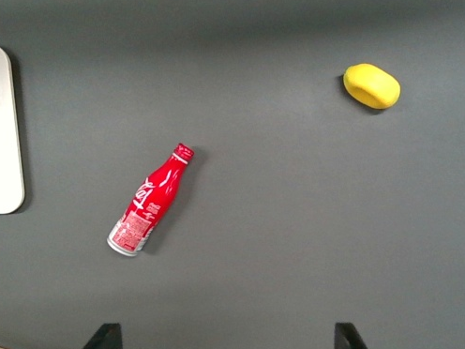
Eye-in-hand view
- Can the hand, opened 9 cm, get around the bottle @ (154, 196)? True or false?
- true
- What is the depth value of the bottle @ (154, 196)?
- 53.2 cm
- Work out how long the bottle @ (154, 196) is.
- 18.8 cm
